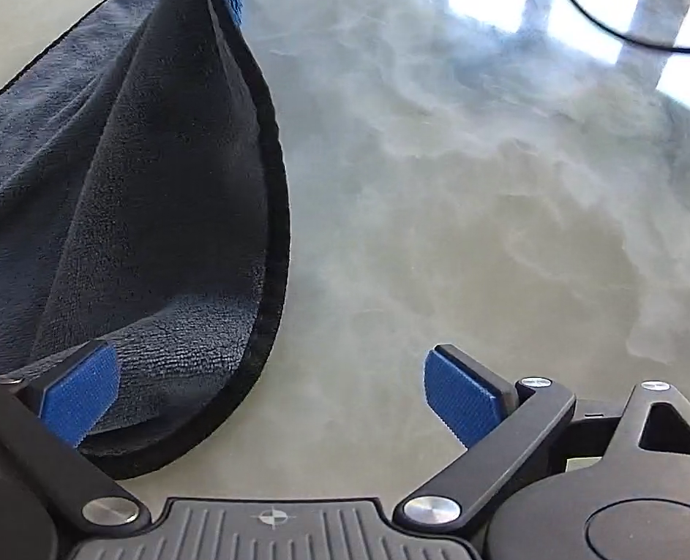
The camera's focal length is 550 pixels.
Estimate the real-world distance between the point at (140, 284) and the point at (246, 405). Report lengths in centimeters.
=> 6 cm
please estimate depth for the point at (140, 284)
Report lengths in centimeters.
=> 21 cm
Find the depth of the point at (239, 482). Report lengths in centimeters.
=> 19 cm
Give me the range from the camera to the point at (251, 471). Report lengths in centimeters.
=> 19 cm
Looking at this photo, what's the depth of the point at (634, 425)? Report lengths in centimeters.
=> 8 cm
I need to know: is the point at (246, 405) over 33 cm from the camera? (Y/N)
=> N
